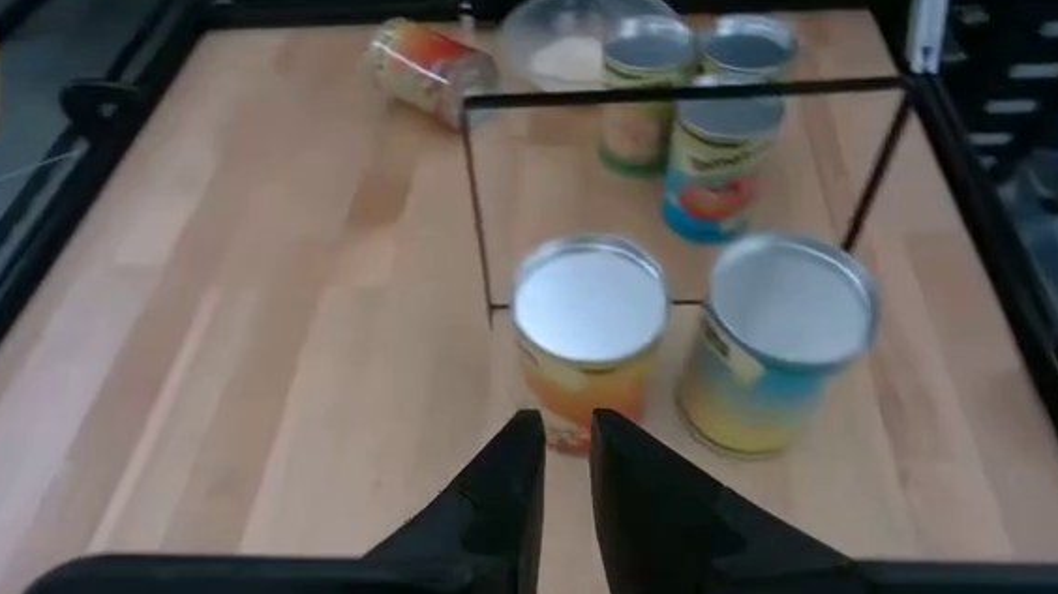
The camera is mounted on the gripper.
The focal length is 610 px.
estimated depth of the silver-topped can at [749, 45]: 42.6 cm.
the silver lid at [589, 295] breadth: 6.5 cm.
